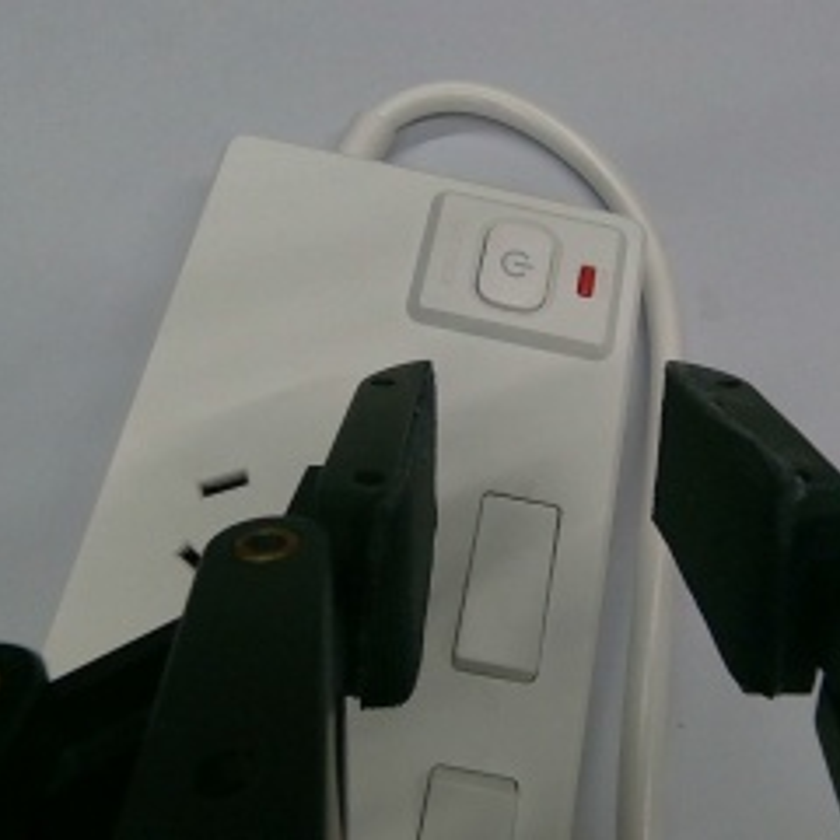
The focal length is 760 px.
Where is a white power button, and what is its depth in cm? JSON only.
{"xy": [516, 271], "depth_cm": 14.3}
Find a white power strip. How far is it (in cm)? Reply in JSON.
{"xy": [369, 267], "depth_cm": 14.2}
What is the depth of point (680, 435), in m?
0.09
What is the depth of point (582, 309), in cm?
14.2
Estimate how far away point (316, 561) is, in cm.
7.3
